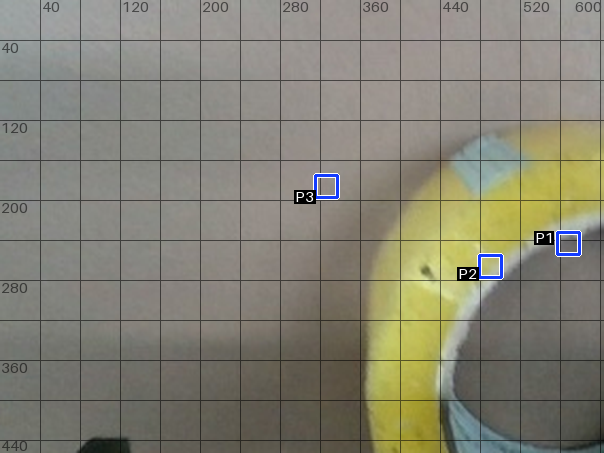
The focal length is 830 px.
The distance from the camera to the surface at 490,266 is 16 cm.
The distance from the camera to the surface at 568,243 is 21 cm.
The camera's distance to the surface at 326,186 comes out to 21 cm.
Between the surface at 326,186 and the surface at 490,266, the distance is 6 cm.
